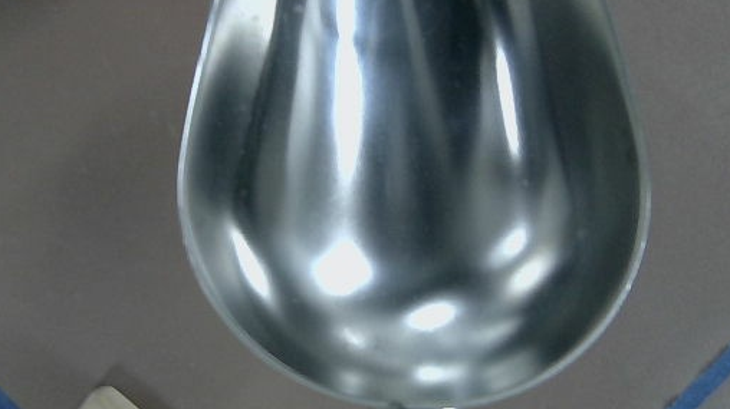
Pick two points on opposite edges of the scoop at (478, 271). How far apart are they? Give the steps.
True size ≈ 9.9 cm
Opposite edges: (196, 271), (634, 271)
Size in the image = 634 - 196 = 438 px
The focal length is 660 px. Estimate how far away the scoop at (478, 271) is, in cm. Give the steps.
Depth = focal length · true size / size in the image = 660 · 9.9 / 438 = 14.9 cm
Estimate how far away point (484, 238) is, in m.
0.140
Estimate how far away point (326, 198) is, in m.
0.143
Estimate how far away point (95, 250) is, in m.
0.303
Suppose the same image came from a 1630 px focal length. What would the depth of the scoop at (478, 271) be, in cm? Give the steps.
Depth = focal length · true size / size in the image = 1630 · 9.9 / 438 = 36.8 cm
